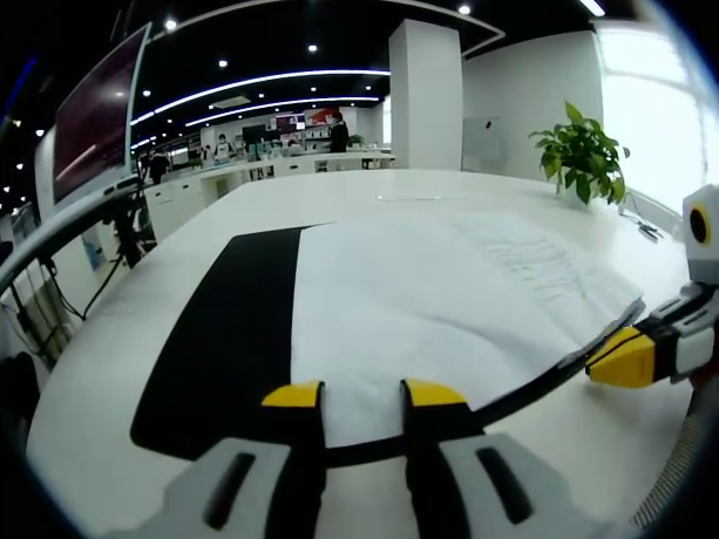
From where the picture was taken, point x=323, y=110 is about 218.1 inches away.
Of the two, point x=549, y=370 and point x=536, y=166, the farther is point x=536, y=166.
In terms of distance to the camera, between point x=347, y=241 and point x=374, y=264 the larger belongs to point x=347, y=241.
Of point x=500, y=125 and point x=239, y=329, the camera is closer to point x=239, y=329.
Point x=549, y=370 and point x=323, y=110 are 275.7 inches apart.
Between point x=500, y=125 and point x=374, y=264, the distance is 131.5 inches.
